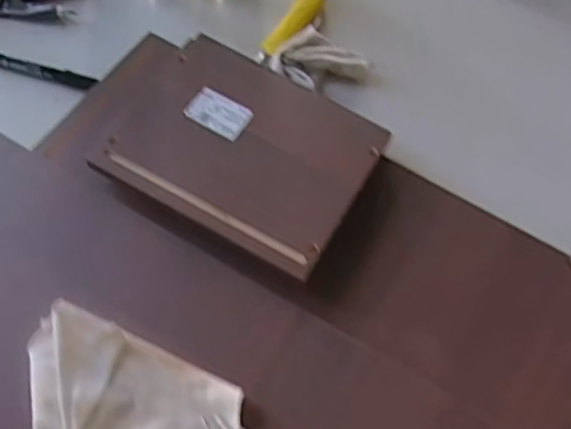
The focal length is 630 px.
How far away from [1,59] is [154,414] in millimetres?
484

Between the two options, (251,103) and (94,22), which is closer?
(251,103)

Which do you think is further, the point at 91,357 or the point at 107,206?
the point at 107,206

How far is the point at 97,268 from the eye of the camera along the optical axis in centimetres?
56.7

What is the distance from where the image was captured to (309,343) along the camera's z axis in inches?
21.86

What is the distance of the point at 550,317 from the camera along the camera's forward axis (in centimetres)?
59.7

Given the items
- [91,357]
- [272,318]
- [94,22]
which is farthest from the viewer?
[94,22]

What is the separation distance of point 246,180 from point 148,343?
188mm

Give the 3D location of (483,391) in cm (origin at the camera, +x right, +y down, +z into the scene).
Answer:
(17.2, 15.4, 55.9)

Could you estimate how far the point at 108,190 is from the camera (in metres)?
0.605

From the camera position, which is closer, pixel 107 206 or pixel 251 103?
pixel 107 206

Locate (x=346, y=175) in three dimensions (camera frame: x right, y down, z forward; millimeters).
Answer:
(59, -38, 625)

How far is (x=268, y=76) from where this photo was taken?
68.6cm

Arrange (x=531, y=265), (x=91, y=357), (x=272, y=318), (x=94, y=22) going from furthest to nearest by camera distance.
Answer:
(x=94, y=22)
(x=531, y=265)
(x=272, y=318)
(x=91, y=357)

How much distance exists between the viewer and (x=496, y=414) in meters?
0.547

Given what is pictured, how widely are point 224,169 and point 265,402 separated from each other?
23.1 cm

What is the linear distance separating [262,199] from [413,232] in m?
0.155

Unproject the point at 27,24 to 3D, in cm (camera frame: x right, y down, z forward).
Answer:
(-32.2, -23.7, 76.8)

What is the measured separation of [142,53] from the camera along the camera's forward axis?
725mm

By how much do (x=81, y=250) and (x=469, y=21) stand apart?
549 mm

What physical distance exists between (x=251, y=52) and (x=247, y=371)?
40.9cm

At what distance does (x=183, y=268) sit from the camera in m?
0.574

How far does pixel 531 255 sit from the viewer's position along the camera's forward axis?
0.630 meters
